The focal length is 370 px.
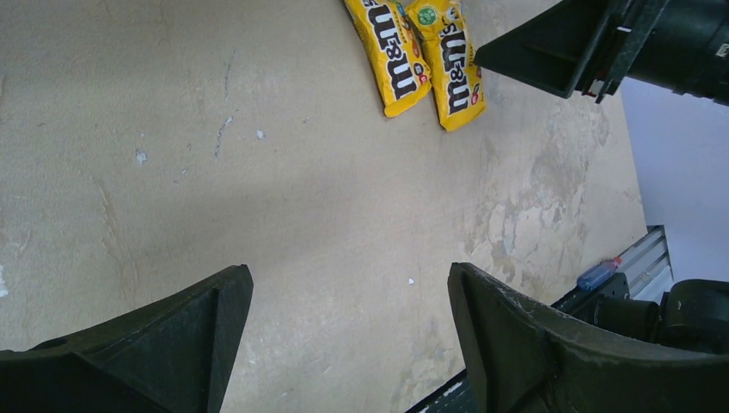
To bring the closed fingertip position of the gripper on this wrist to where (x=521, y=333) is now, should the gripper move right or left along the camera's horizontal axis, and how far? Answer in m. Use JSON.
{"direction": "right", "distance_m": 0.042}

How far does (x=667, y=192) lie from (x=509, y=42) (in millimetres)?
531

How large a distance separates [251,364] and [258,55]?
20.0 centimetres

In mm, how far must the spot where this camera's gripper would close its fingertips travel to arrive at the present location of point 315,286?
115

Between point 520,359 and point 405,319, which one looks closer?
point 520,359

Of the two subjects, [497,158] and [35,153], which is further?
[497,158]

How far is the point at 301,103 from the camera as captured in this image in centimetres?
26.2

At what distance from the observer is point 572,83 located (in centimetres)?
24.2

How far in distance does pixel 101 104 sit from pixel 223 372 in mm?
162

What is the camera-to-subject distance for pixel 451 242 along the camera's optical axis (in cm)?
33.9

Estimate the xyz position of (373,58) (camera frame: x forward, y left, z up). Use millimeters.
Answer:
(287, -3, 118)

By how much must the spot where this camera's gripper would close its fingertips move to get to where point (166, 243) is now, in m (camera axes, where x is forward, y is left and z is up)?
(0.058, 0.107, 0.006)

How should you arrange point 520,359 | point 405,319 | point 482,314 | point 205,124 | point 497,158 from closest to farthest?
point 520,359 → point 482,314 → point 205,124 → point 405,319 → point 497,158

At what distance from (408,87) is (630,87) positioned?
512 millimetres

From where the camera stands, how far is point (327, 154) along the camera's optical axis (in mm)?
270

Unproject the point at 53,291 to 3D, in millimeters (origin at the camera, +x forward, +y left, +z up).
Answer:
(176, 153, -39)

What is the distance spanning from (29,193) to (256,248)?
4.46 inches

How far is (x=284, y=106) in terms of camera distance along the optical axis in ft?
0.84

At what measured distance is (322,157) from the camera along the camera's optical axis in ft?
0.88

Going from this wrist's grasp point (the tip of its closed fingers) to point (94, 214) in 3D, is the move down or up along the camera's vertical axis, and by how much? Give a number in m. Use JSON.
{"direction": "up", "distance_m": 0.023}

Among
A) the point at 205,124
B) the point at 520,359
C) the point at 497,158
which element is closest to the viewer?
the point at 520,359

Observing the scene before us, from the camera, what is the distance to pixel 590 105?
53.0 centimetres

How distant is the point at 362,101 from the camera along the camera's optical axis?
0.29 metres

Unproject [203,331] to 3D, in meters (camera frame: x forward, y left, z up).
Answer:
(0.105, 0.048, -0.035)

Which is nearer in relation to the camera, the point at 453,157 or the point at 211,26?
the point at 211,26

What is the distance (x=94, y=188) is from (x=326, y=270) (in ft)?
0.47

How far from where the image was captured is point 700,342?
0.35m
